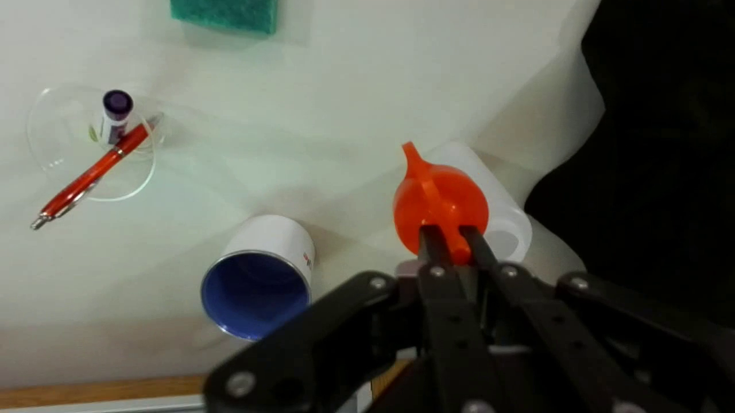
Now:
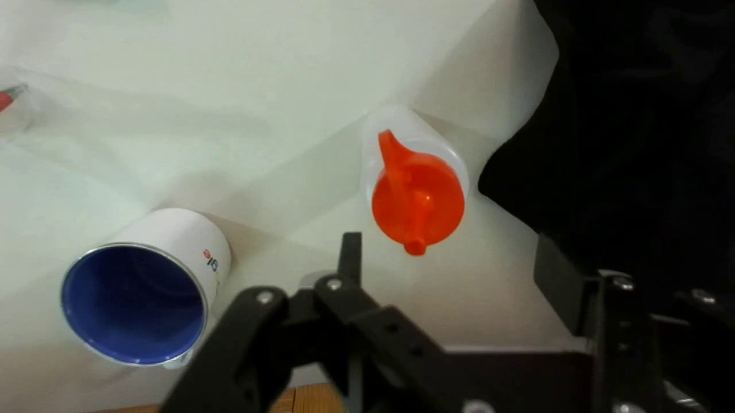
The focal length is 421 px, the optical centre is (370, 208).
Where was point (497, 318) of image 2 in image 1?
hidden
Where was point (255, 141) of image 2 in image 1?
[342, 165]
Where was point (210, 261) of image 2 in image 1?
[305, 258]
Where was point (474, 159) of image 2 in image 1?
[519, 187]
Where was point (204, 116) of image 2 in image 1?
[304, 143]
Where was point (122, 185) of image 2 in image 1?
[232, 195]
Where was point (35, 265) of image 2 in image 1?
[156, 254]
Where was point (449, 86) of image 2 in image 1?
[507, 127]
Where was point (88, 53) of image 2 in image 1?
[216, 91]
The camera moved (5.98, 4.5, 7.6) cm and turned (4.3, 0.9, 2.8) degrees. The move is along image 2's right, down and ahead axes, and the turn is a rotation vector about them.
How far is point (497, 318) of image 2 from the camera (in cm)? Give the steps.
Same point in image 1: hidden, so can't triangulate
Estimated depth ~ 42.3 cm
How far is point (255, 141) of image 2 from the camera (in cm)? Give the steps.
Same point in image 1: (342, 165)
Lens distortion: small
Without the rotation = (342, 165) rotated by (-4.3, -0.9, -2.8) degrees = (334, 198)
Disparity in x = 334 - 255 = 79 px
Pixels from centre = 334 - 370 = -36 px
Depth = (focal length * move right - pixels from centre * move ahead) / disparity = (421 * 5.98 - (-36) * 7.6) / 79 = (2517.58 - (-273.6)) / 79 = 2791.18 / 79 = 35.3 cm
